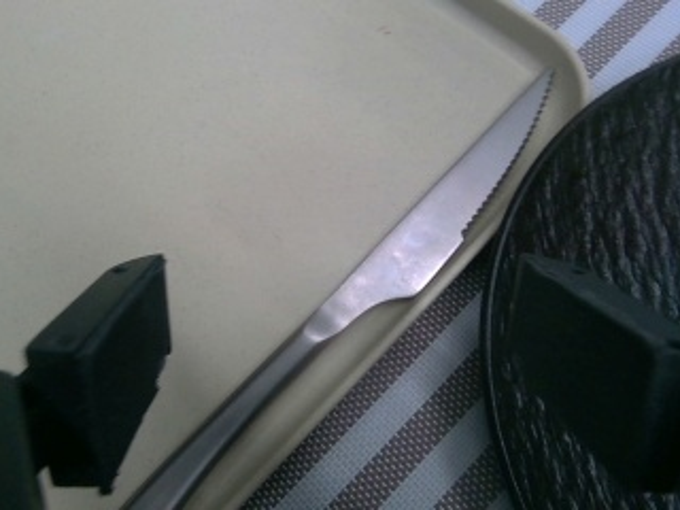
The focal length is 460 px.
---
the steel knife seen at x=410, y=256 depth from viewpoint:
16 centimeters
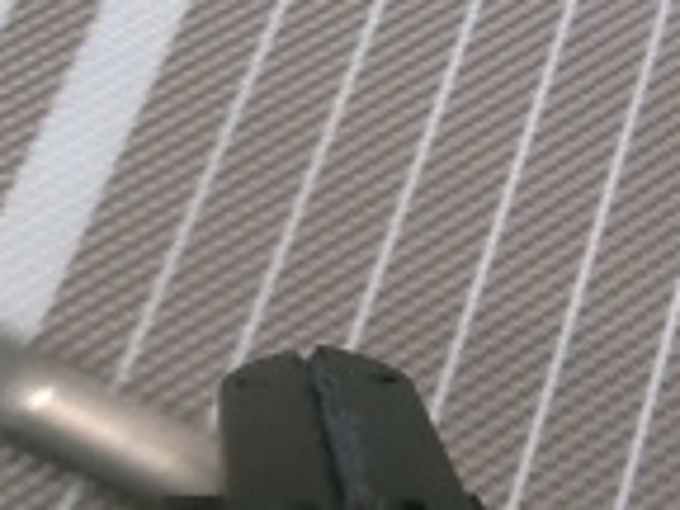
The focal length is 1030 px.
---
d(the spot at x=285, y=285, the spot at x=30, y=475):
4 centimeters
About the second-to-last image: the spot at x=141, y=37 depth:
19 centimeters
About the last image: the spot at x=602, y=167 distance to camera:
15 centimeters
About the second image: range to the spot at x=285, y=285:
13 centimeters
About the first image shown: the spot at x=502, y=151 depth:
17 centimeters
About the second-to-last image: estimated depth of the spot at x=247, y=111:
18 centimeters
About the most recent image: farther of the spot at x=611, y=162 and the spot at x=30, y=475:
the spot at x=611, y=162
